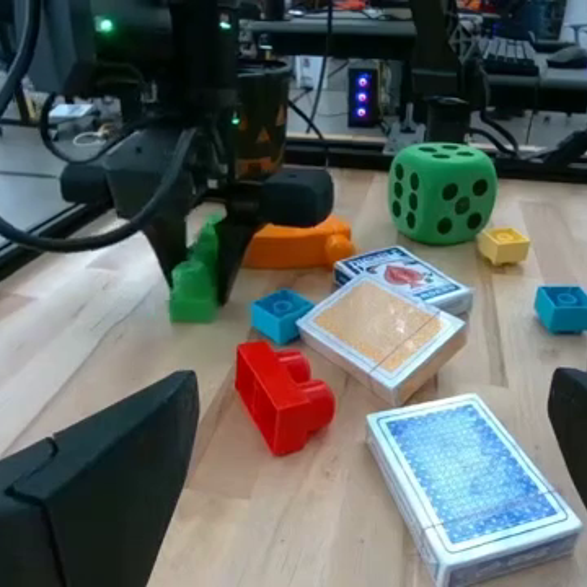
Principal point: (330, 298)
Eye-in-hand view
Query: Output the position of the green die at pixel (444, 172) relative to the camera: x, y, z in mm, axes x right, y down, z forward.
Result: 102, -113, 474
